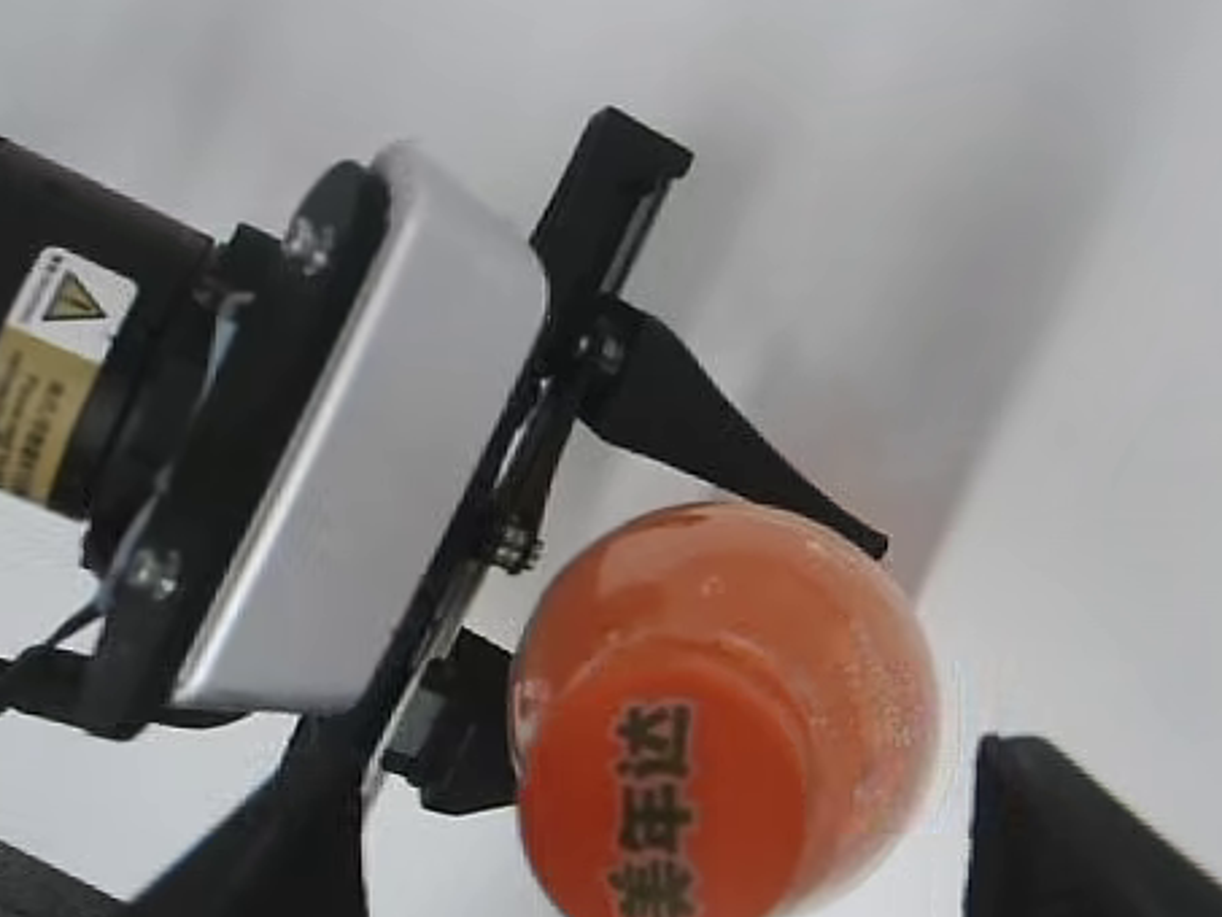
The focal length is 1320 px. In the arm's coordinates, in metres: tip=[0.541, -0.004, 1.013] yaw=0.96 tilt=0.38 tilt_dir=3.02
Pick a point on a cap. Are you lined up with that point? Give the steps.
Cap: pixel (664, 799)
Spot straight below the gripper: (679, 828)
Gap right in the picture ≈ -0.002 m
Gap up in the picture ≈ 0.002 m
Picture right, in the arm's axes = (cos(yaw), sin(yaw)) = (cos(0.96), sin(0.96)) = (0.574, 0.819)
Picture up, in the arm's axes = (-sin(yaw), cos(yaw)) = (-0.819, 0.574)
Move = gap right × picture right + gap up × picture up = -0.002 × (0.574, 0.819) + 0.002 × (-0.819, 0.574) = (-0.003, 0.000) m
New position = tip + move = (0.541, -0.004) + (-0.003, 0.000) = (0.538, -0.004) m
Length of the move = √((-0.003)² + 0.000²) = 0.003 m
Lined up (within 0.02 m)? 0.003 < 0.02, so yes
